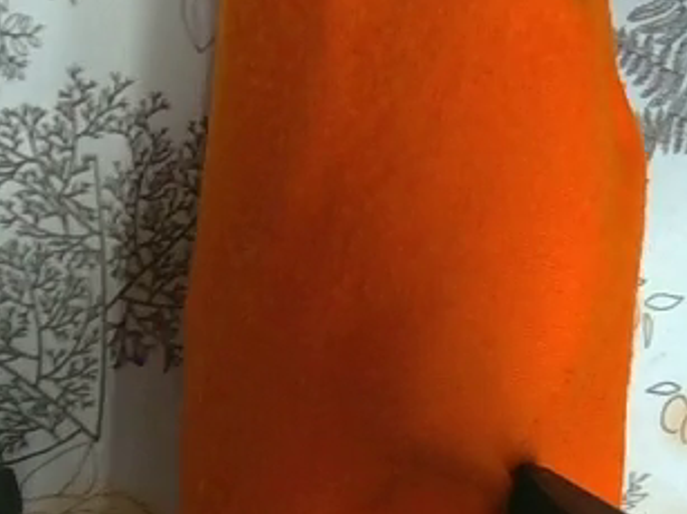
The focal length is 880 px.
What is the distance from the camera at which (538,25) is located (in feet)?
0.451

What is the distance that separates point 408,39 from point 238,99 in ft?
0.085

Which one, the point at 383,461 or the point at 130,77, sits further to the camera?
the point at 130,77

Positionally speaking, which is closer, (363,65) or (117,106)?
(363,65)

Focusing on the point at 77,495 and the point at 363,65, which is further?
the point at 77,495

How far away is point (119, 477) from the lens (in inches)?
6.06

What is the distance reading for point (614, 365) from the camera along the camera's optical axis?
14.9cm

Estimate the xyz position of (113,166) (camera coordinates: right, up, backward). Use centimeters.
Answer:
(-4.0, 1.6, -15.3)

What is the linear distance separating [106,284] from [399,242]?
5.5 cm

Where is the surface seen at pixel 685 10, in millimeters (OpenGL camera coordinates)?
(74, 53, -205)

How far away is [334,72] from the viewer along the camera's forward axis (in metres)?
0.129

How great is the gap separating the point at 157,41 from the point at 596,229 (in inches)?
3.14

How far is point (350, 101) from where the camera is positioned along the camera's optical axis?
0.130 metres

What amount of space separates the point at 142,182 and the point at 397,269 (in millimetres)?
52

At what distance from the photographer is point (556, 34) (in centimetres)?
13.9

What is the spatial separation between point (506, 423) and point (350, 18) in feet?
0.208

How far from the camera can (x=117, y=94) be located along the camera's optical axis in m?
0.153

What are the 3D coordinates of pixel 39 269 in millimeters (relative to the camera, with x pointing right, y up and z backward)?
(-52, -2, -148)

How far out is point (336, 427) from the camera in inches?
5.04

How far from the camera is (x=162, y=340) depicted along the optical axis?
0.157 m

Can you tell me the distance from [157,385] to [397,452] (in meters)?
0.050
